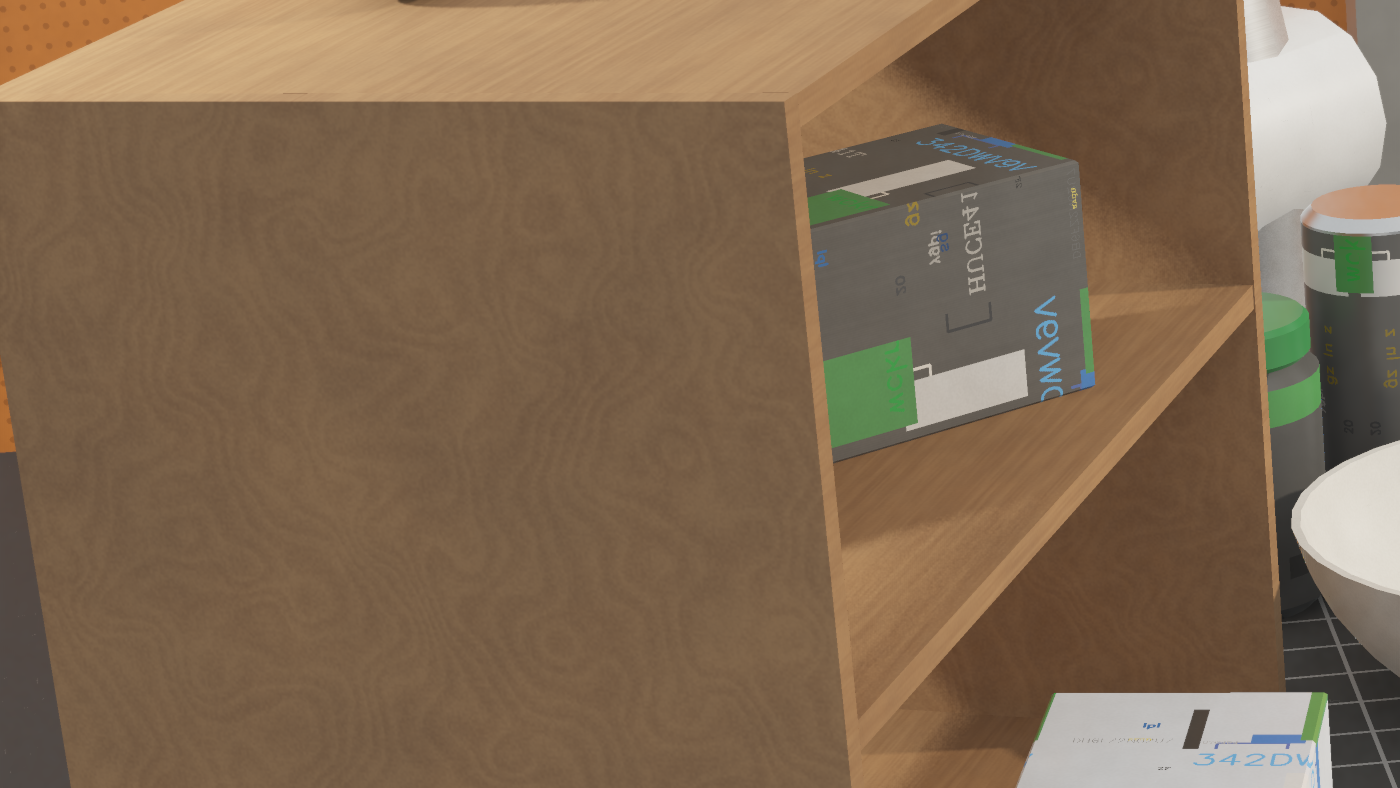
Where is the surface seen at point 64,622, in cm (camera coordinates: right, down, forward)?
(-16.1, 5.8, 100.0)

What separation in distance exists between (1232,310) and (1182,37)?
3.36 inches

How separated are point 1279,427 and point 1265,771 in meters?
0.413

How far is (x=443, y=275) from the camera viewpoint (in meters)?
0.923

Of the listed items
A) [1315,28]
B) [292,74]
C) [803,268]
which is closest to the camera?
[803,268]

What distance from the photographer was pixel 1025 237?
3.688ft

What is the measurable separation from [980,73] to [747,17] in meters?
0.290

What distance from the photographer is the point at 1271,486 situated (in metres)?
1.255

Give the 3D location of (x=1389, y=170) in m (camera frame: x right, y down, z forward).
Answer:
(0.662, -0.215, 3.787)

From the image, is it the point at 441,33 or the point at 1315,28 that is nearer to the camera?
the point at 441,33

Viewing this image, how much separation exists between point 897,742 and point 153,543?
1.268 ft

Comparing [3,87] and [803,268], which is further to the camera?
[3,87]

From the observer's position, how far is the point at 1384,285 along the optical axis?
4.533 feet

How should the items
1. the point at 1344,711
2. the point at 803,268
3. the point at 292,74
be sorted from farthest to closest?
the point at 1344,711 > the point at 292,74 > the point at 803,268

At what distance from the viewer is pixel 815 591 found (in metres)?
0.911

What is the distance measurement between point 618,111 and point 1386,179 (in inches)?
117.32

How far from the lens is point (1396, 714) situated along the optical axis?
130.1 centimetres

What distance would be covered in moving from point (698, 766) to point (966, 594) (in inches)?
3.88

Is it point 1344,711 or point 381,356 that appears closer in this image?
point 381,356

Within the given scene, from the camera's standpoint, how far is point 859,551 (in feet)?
3.404

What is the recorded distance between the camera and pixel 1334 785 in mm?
1253

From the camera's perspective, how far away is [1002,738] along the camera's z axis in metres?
1.296

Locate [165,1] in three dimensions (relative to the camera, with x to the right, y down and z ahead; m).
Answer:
(-0.540, -0.397, 3.987)
